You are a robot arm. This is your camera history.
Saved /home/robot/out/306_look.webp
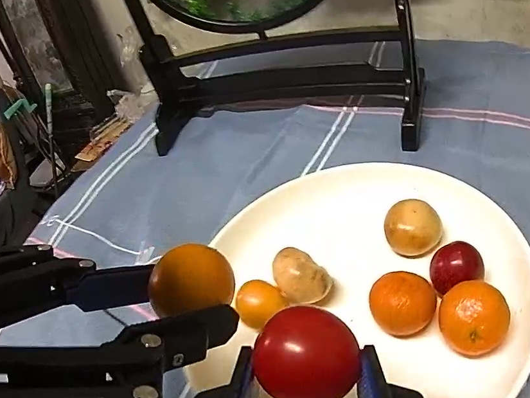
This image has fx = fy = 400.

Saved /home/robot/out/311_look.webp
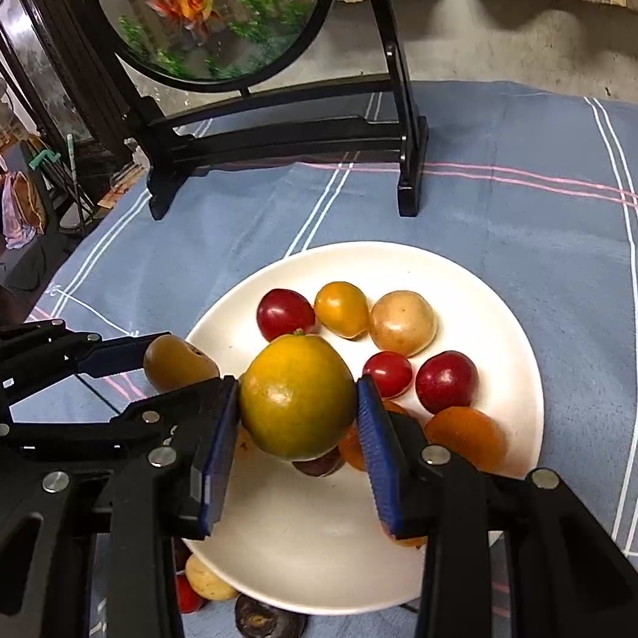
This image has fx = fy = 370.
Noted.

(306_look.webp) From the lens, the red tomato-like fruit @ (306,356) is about one hundred two millimetres away.
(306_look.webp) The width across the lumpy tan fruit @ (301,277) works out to thirty-two millimetres.
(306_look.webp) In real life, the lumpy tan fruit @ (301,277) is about forty-six millimetres long.
